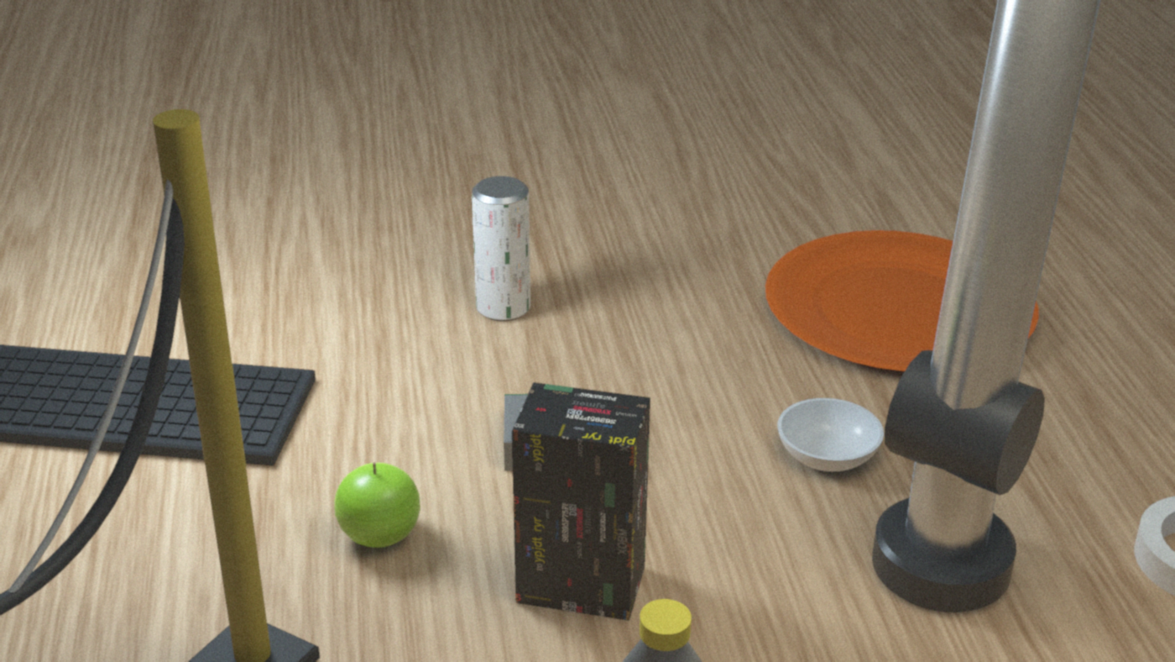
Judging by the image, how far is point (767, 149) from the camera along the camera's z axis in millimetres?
1885

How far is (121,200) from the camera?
1.772 m

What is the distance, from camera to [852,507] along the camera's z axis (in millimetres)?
1332

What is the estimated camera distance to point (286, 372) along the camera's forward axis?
4.799 feet

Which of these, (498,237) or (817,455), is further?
(498,237)

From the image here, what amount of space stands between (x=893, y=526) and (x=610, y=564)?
231 mm

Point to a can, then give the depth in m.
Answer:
(501, 248), 1.521 m

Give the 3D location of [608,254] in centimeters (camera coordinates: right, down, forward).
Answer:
(2.1, -7.8, 167.8)

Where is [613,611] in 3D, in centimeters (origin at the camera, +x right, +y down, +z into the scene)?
(1.9, 20.9, 121.5)

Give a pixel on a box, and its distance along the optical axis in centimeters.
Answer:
[580,499], 116.4 centimeters

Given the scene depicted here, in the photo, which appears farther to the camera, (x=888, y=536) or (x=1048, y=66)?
(x=888, y=536)

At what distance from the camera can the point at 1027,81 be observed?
1.039 meters

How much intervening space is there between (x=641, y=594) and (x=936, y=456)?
0.812 feet

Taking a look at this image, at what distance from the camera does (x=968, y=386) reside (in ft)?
3.757

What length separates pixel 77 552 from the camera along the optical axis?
0.962 m

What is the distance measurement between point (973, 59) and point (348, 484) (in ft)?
3.903

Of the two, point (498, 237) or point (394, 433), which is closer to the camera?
point (394, 433)

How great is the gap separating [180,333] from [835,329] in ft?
2.047

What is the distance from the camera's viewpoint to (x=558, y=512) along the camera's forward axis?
117.6cm
